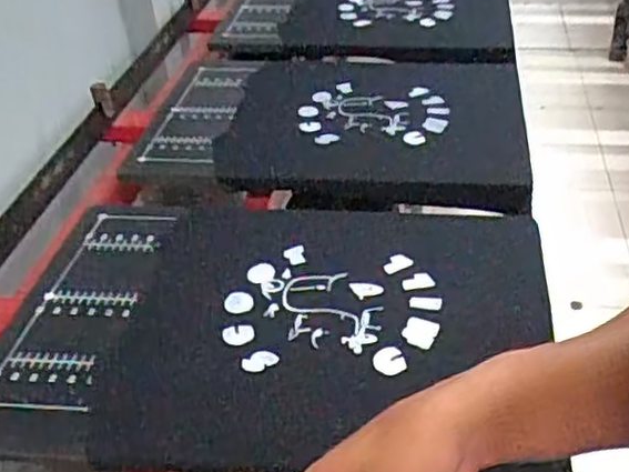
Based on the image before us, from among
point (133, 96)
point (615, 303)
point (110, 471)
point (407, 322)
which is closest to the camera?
point (110, 471)

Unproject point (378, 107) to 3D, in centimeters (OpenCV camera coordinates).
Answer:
(11.0, -21.8, 124.5)

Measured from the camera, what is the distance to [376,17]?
1.61 metres

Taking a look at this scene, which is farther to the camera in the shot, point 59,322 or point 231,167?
point 231,167

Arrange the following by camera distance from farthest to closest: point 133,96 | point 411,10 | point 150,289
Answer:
1. point 411,10
2. point 133,96
3. point 150,289

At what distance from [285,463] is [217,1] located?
1105 millimetres

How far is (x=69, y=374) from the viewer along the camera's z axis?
2.583 ft

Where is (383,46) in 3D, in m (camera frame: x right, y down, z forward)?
(0.141, -0.385, 1.496)

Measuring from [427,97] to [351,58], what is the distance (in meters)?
0.25

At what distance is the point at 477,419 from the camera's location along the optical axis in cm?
37.3

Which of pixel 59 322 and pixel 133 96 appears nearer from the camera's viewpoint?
pixel 59 322

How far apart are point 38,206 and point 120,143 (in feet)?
0.67

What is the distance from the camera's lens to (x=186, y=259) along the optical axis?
3.098 feet

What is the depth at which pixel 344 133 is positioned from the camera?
119.1 centimetres

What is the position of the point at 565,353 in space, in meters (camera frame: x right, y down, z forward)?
(0.144, 0.068, 0.410)

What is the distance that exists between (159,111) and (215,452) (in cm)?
74.0

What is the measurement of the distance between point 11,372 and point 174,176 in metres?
0.45

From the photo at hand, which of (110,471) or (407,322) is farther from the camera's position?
(407,322)

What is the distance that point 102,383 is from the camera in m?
0.77

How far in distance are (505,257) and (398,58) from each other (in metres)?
0.67

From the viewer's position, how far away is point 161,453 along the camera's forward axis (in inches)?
29.08

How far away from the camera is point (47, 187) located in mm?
1119

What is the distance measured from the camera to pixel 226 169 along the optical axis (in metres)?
1.18
